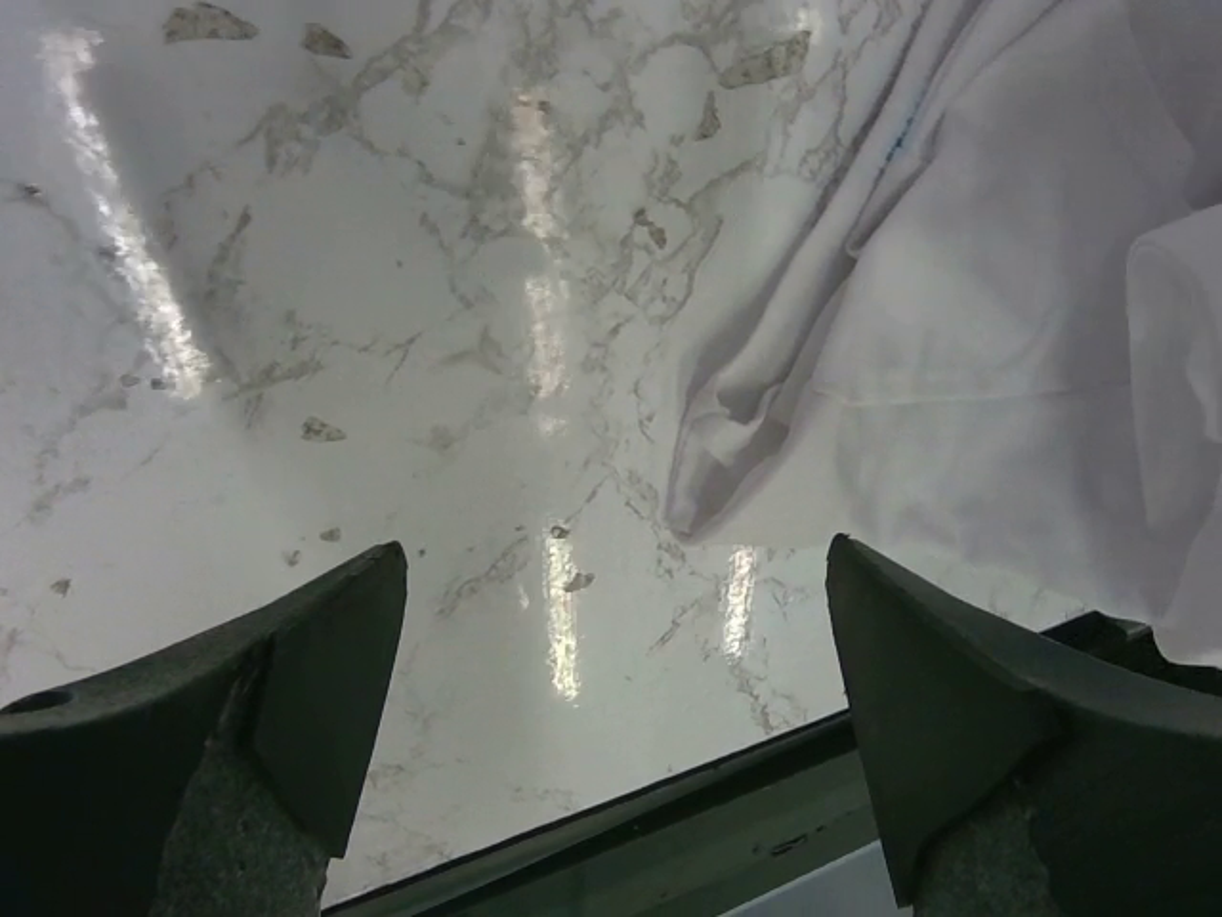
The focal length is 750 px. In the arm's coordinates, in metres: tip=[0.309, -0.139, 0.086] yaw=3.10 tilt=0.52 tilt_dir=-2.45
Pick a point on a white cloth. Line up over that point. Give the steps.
White cloth: at (948, 405)
Going straight down, the gripper lands at: (510, 399)
Offset right in the image: about 0.172 m
Offset up in the image: about -0.038 m
Image right, in the arm's axes = (cos(yaw), sin(yaw)) = (cos(3.10), sin(3.10)) = (-0.999, 0.042)
Image up, in the arm's axes = (-sin(yaw), cos(yaw)) = (-0.042, -0.999)
Move = offset right * image right + offset up * image up = 0.172 * (-0.999, 0.042) + (-0.038) * (-0.042, -0.999) = (-0.170, 0.045) m
New position = tip + move = (0.309, -0.139) + (-0.170, 0.045) = (0.139, -0.094) m
Length of the move = sqrt((-0.170)^2 + 0.045^2) = 0.176 m
Lined up already (within 0.02 m)? 0.176 >= 0.02, so no
